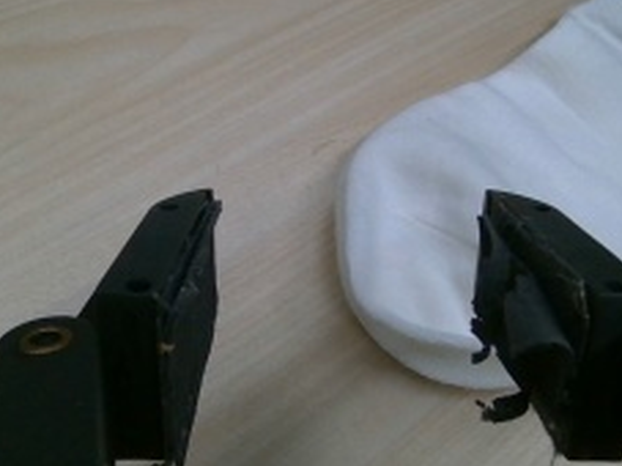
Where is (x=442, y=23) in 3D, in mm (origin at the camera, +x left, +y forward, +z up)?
(-48, 213, 76)

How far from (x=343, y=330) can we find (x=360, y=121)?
0.222 feet

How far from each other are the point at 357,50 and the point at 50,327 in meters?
0.154

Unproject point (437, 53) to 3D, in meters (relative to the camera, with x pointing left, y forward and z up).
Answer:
(-0.043, 0.204, 0.062)

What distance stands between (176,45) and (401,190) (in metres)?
0.085

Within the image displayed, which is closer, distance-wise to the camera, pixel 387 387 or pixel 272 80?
pixel 387 387

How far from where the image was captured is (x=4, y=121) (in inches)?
6.11

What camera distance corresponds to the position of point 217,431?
0.127 m

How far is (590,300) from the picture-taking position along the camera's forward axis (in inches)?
2.79

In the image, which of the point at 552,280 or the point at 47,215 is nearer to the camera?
the point at 552,280

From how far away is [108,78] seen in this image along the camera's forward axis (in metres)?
0.170

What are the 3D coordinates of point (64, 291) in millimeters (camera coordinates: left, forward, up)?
(57, 136, -13)

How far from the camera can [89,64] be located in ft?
0.561

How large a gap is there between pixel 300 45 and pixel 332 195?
0.194 ft

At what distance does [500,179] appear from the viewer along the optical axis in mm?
166

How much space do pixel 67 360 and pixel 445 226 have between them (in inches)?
4.26

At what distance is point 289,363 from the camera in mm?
138

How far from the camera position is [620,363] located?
72 mm

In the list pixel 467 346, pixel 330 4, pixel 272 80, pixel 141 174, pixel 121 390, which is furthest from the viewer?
pixel 330 4

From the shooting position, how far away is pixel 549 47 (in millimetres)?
199

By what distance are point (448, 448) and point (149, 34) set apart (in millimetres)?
144

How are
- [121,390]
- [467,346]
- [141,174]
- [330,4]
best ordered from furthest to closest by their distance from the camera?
1. [330,4]
2. [141,174]
3. [467,346]
4. [121,390]
